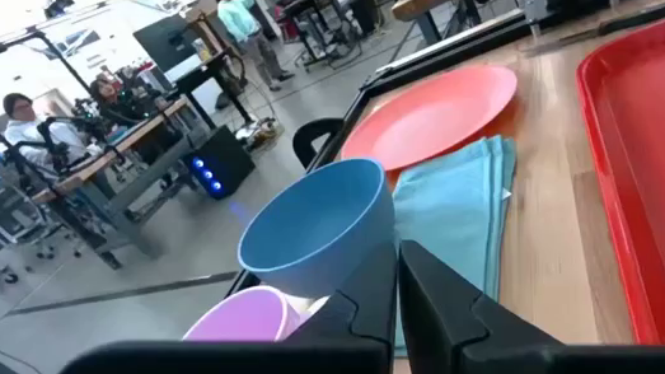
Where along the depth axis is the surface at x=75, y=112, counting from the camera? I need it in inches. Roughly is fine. Estimated at 145 inches.
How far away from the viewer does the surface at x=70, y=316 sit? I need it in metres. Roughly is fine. Maybe 3.32 metres.
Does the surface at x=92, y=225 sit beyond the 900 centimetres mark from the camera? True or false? False
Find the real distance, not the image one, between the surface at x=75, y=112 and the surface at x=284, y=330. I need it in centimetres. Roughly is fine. Roughly 414 centimetres.
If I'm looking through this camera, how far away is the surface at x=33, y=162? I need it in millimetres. It's roughly 3380 millimetres from the lens.
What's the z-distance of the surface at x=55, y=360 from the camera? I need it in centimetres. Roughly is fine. I'd estimate 278 centimetres.
